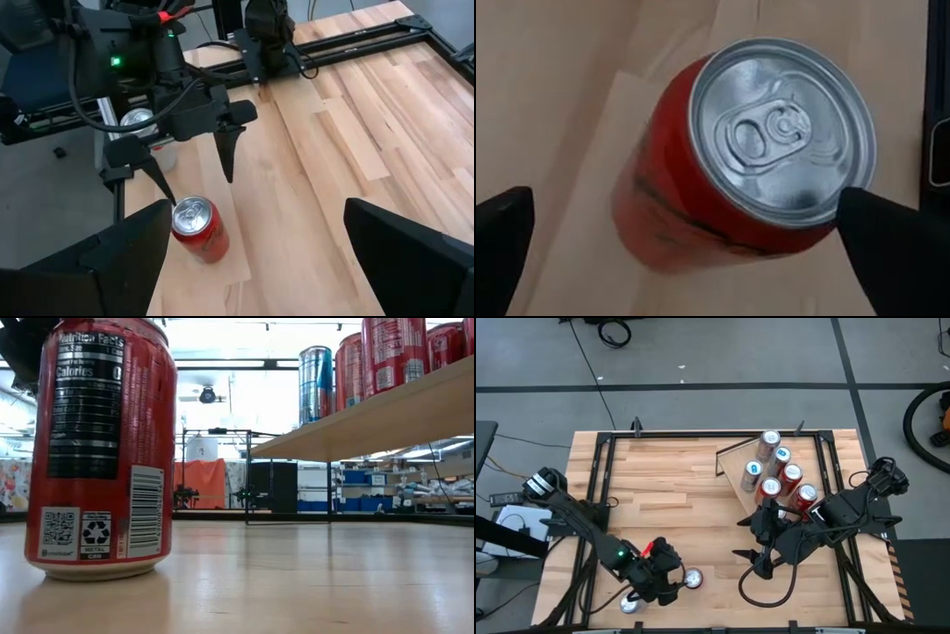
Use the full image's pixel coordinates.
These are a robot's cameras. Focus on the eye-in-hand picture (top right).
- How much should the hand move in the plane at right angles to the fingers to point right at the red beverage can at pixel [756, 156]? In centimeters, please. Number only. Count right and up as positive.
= (+1.8, +1.1)
